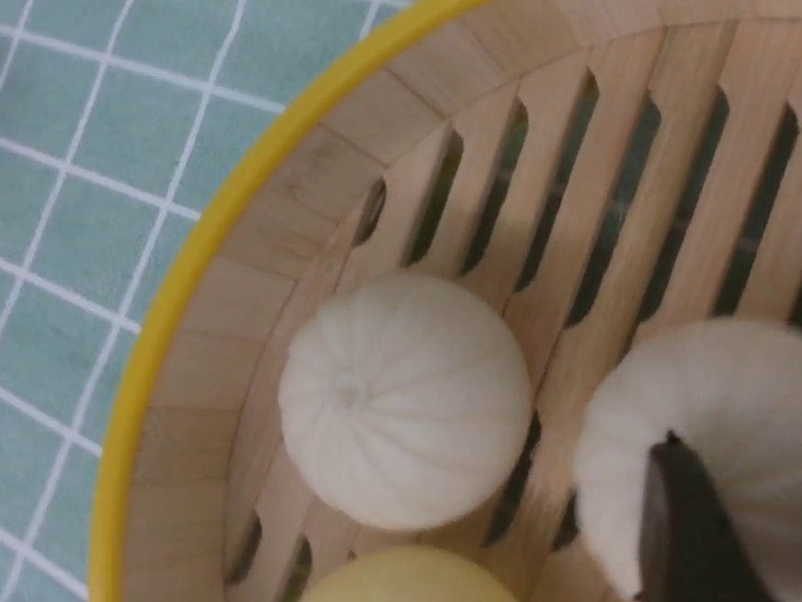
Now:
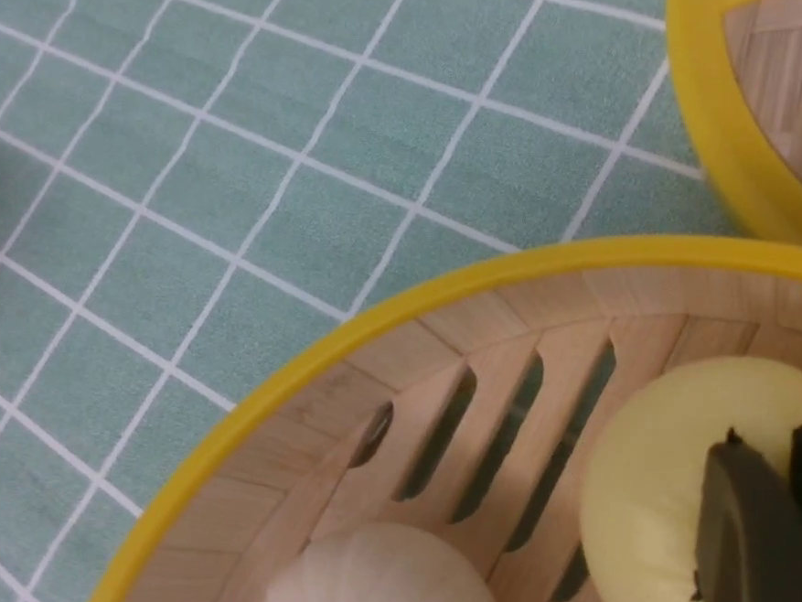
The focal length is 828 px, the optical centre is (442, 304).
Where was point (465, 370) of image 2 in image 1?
[451, 134]
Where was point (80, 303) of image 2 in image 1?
[67, 161]
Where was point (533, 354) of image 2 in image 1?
[515, 102]
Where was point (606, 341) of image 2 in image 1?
[587, 73]
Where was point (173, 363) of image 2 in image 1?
[168, 200]
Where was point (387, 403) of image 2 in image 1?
[378, 181]
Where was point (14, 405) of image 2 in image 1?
[24, 269]
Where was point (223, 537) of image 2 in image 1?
[242, 322]
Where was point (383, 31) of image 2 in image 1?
out of view
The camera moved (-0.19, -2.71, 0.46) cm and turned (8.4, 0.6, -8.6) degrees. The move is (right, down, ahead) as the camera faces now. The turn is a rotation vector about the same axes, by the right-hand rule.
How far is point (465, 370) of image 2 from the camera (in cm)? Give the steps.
Match in image 1: (451, 134)
Lens distortion: small
Without the rotation = (451, 134) rotated by (-8.4, -0.6, 8.6) degrees = (458, 260)
Disparity in y = 260 − 370 = -110 px
Pixels from centre = 260 − 304 = -44 px
Depth = (focal length × move down − pixels from centre × move ahead) ÷ disparity = (828 × (-2.71) − (-44) × 0.46) ÷ (-110) = (-2243.88 − (-20.24)) ÷ (-110) = -2223.64 ÷ (-110) = 20.2 cm
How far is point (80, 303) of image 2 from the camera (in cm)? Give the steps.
Match in image 1: (67, 161)
Lens distortion: small
Without the rotation = (67, 161) rotated by (-8.4, -0.6, 8.6) degrees = (80, 229)
Disparity in y = 229 − 303 = -74 px
Pixels from centre = 229 − 304 = -75 px
Depth = (focal length × move down − pixels from centre × move ahead) ÷ disparity = (828 × (-2.71) − (-75) × 0.46) ÷ (-74) = (-2243.88 − (-34.5)) ÷ (-74) = -2209.38 ÷ (-74) = 29.9 cm
